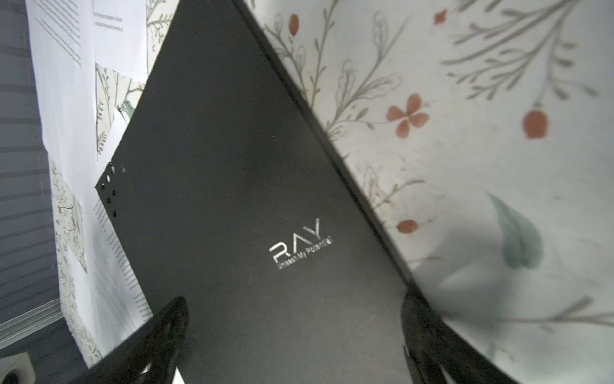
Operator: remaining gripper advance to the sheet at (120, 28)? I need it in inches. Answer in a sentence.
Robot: Along where the gripper points, the separation between its tips and the sheet at (120, 28) is 6.0 in.
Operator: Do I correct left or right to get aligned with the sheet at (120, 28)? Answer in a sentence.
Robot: The lateral correction needed for the sheet at (120, 28) is to the left.
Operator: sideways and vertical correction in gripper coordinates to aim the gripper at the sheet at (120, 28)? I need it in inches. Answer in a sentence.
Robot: Move the gripper 5.6 in to the left and 4.6 in up.
